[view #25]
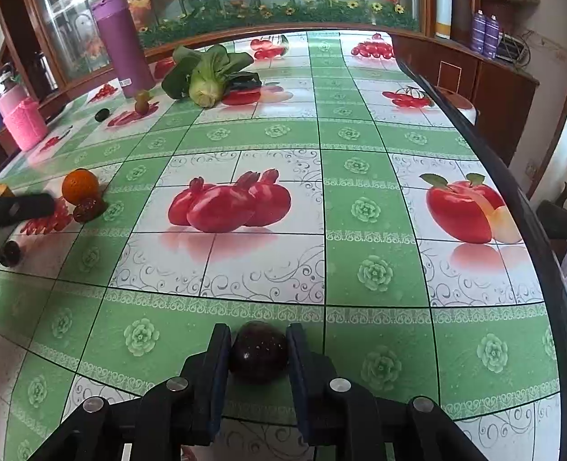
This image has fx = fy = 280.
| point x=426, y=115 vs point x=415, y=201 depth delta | 3.5 inches |
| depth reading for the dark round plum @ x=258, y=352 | 4.0 inches |
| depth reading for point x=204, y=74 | 11.8 inches |
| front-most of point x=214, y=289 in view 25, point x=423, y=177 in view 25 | Point x=214, y=289 in view 25 |
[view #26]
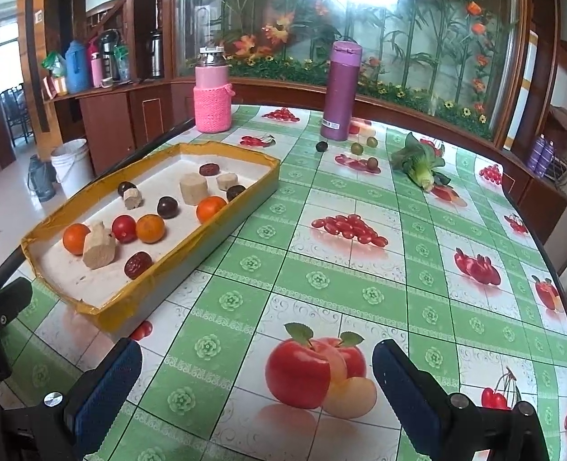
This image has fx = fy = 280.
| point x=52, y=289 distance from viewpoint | 6.8 inches |
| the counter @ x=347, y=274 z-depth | 10.8 inches |
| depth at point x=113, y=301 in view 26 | 6.4 inches |
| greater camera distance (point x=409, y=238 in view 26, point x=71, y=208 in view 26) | Point x=409, y=238 in view 26 |
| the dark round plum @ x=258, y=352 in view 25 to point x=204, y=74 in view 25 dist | 12.9 inches |
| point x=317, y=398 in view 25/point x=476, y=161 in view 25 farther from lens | Point x=476, y=161 in view 25 |
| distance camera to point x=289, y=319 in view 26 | 8.9 inches |
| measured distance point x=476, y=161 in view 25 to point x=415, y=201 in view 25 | 4.1 inches |
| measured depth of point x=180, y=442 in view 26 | 5.3 inches |
